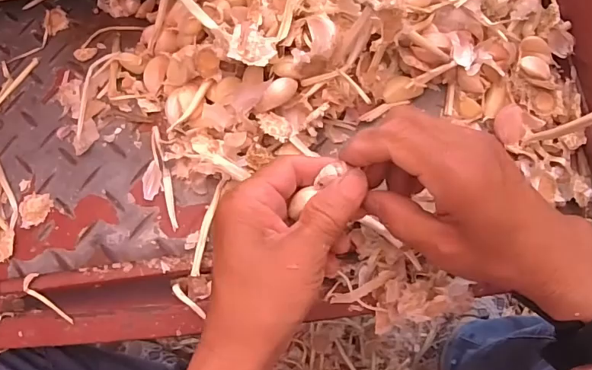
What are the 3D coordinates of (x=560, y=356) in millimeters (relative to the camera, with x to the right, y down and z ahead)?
(153, 91, 222)

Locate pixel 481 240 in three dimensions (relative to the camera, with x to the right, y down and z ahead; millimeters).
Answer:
(88, 24, 209)

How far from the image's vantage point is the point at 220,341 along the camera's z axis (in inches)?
8.29

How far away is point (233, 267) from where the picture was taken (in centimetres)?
21.5

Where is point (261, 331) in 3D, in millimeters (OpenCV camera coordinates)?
(-15, 67, 208)

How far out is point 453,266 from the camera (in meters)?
0.221

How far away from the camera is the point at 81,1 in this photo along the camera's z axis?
372mm

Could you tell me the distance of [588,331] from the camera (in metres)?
0.203

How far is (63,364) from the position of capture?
1.263ft

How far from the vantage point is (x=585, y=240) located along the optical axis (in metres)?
0.215

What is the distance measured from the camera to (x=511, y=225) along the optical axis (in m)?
0.203

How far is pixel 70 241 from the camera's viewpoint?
30.8cm
